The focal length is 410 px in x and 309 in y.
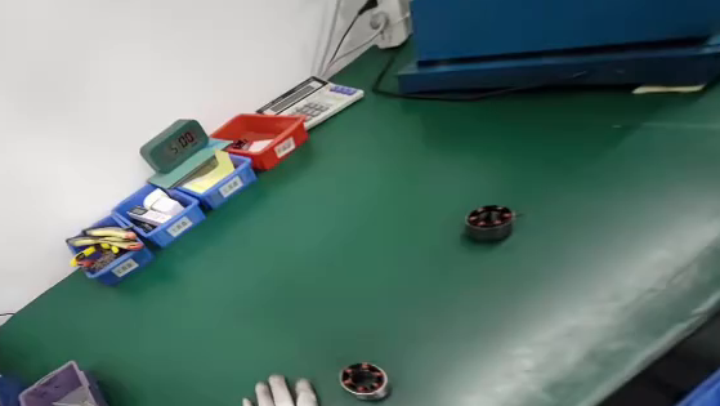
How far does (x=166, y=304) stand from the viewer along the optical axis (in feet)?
2.143

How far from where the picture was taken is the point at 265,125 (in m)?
0.993

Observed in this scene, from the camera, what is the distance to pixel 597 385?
1.431 feet

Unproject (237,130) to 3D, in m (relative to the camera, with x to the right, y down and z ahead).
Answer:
(-0.260, -0.221, 0.980)

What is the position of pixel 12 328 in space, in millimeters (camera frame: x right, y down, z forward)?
(-674, 303, 614)

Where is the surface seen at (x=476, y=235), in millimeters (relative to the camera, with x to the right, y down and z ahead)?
(131, 58, 617)

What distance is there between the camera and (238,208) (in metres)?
0.801

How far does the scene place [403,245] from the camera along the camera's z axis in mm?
761

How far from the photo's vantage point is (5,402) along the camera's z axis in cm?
38.3

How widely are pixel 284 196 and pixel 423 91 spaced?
0.313 m

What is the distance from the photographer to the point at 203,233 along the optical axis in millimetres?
756

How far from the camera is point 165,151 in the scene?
32.48 inches

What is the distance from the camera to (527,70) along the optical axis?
833 millimetres
